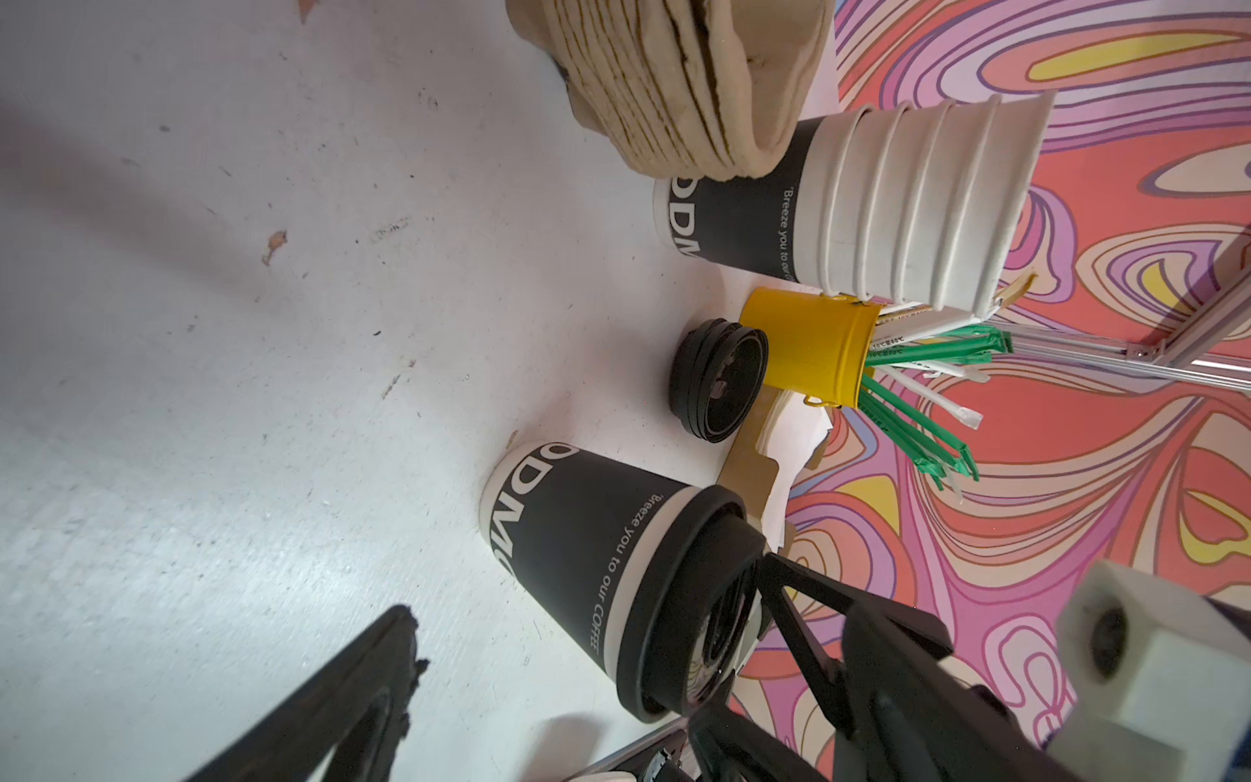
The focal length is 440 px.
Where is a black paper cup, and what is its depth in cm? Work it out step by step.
Location: (632, 552)
Opposite edges: (556, 620), (711, 486)
Span in pixels = √((711 - 556)² + (620 - 486)²) = 205 px
Physical span ≈ 8.1 cm
Distance = focal length × physical span / span in pixels = 440 × 8.1 / 205 = 17.4 cm
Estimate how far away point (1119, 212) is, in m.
0.54
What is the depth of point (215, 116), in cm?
11.4
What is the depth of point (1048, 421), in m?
0.71
